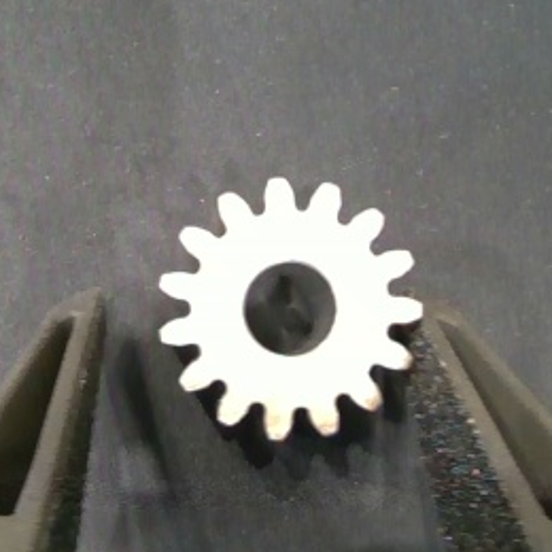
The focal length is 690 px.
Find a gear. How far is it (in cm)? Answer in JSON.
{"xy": [298, 311], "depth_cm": 13.2}
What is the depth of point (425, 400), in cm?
10.7
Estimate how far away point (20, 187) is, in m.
0.14
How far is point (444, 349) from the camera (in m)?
0.10
